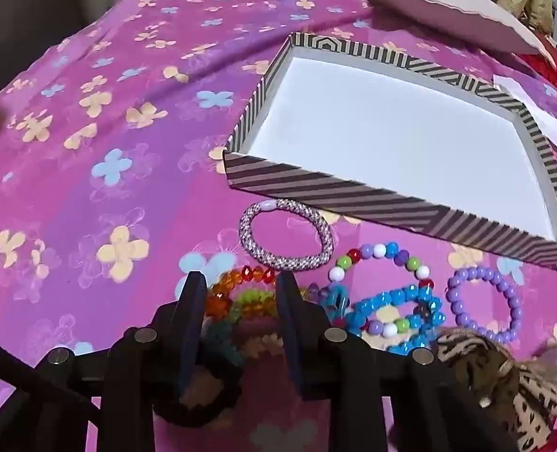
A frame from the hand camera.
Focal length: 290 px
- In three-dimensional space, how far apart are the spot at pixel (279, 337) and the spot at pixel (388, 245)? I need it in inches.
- I'd say 3.6 inches.
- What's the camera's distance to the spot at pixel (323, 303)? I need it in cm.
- That's 16.1 centimetres.
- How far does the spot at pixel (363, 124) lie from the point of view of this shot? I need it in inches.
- Close to 10.2 inches.
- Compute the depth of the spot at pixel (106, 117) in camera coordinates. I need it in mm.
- Looks like 246 millimetres.
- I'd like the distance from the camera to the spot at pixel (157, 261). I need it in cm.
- Roughly 18.1 centimetres from the viewpoint.
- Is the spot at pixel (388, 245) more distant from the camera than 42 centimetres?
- no
